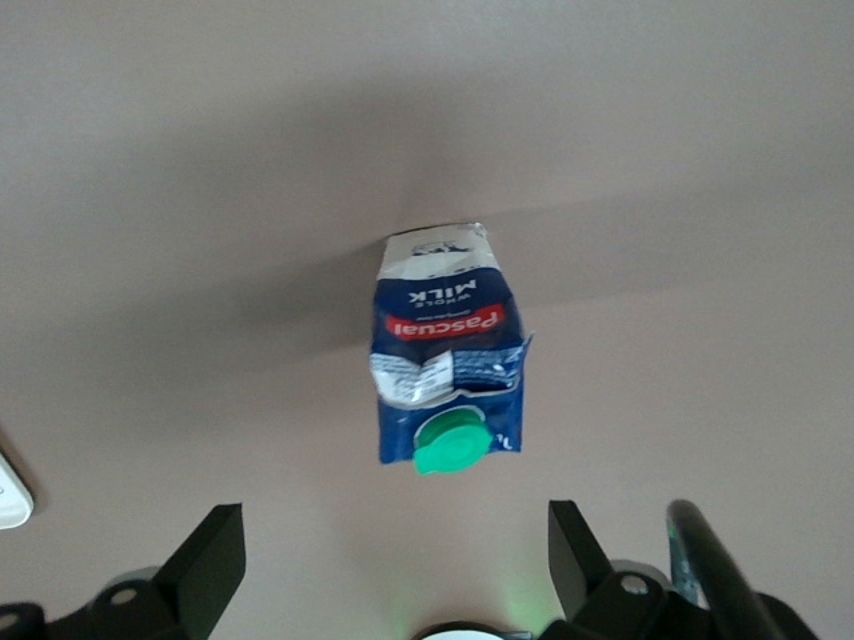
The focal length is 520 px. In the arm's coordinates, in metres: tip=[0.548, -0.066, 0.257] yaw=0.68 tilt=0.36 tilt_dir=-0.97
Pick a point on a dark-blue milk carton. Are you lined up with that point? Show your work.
Dark-blue milk carton: pixel (449, 347)
Going straight down, the gripper lands at: (406, 402)
Error right in the picture ≈ 0.018 m
Error up in the picture ≈ 0.019 m
Picture right, in the arm's axes = (cos(yaw), sin(yaw)) = (cos(0.68), sin(0.68)) = (0.778, 0.629)
Picture up, in the arm's axes = (-sin(yaw), cos(yaw)) = (-0.629, 0.778)
Move = error right · picture right + error up · picture up = 0.018 · (0.778, 0.629) + 0.019 · (-0.629, 0.778) = (0.002, 0.026) m
Goal = tip + move = (0.548, -0.066) + (0.002, 0.026) = (0.550, -0.040) m
Distance to move = √(0.002² + 0.026²) = 0.026 m
Lined up (within 0.02 m)? 0.026 ≥ 0.02, so no
